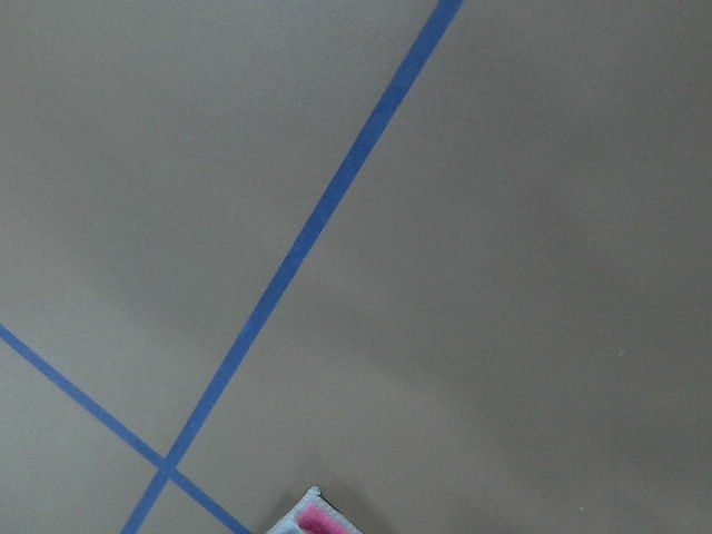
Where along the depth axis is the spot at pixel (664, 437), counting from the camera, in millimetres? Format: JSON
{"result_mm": 252}
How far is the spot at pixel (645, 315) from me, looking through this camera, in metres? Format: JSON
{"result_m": 0.24}
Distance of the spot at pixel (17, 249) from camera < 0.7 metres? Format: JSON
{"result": true}
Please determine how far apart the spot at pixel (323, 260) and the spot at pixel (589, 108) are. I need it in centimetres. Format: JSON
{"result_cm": 15}
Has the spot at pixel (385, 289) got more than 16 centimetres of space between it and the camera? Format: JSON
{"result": true}
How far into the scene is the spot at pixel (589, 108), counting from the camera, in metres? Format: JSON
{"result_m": 0.23}
